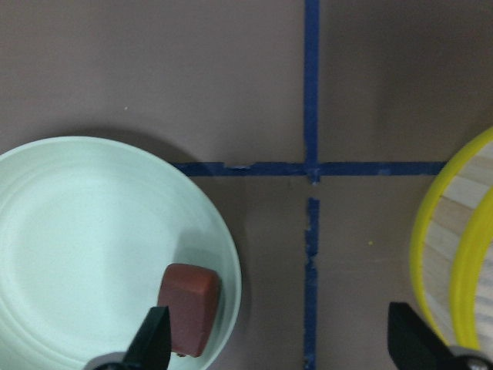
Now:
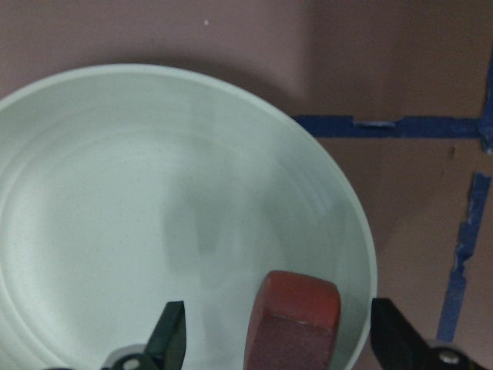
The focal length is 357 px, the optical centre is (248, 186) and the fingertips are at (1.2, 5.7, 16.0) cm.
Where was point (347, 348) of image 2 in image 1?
[229, 316]
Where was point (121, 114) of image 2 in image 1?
[73, 163]
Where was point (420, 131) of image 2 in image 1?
[267, 171]
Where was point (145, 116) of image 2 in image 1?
[89, 164]
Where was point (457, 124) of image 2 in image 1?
[290, 166]
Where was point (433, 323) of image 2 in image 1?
[300, 304]
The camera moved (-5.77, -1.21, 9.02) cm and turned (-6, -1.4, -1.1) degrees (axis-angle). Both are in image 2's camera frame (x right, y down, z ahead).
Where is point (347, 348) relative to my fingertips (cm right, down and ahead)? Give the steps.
In image 1: (229, 316)
Lens distortion: small
Corrected for the turn = (229, 316) rotated by (6, 1.4, 1.1) degrees = (236, 275)
Disparity in x = 236 − 347 = -111 px
Pixels from centre = 236 − 248 = -12 px
Depth = (focal length × move right − pixels from centre × move ahead) ÷ disparity = (357 × (-5.77) − (-12) × 9.02) ÷ (-111) = (-2059.89 − (-108.24)) ÷ (-111) = -1951.65 ÷ (-111) = 17.6 cm
Right of the camera = (x − centre x) × depth ÷ focal length = (347 − 248) × 17.6 ÷ 357 = 4.9 cm
Down from the camera = (y − centre y) × depth ÷ focal length = (348 − 186) × 17.6 ÷ 357 = 8.0 cm
From the fingertips = (right, down, depth) − fingertips = (4.9, 8.0, 17.6) − (1.2, 5.7, 16.0) = (3.7, 2.3, 1.6) cm
Would closing now pinch that exact spot? no
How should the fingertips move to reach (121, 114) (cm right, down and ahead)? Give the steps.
In image 1: (73, 163)
Lens distortion: small
Corrected for the turn = (73, 163) rotated by (6, 1.4, 1.1) degrees = (82, 122)
Disparity in x = 82 − 121 = -39 px
Pixels from centre = 82 − 248 = -166 px
Depth = (focal length × move right − pixels from centre × move ahead) ÷ disparity = (357 × (-5.77) − (-166) × 9.02) ÷ (-39) = (-2059.89 − (-1497.32)) ÷ (-39) = -562.57 ÷ (-39) = 14.4 cm
Right of the camera = (x − centre x) × depth ÷ focal length = (121 − 248) × 14.4 ÷ 357 = -5.1 cm
Down from the camera = (y − centre y) × depth ÷ focal length = (114 − 186) × 14.4 ÷ 357 = -2.9 cm
From the fingertips = (right, down, depth) − fingertips = (-5.1, -2.9, 14.4) − (1.2, 5.7, 16.0) = (-6.3, -8.6, -1.6) cm
Would closing now pinch that exact spot? no
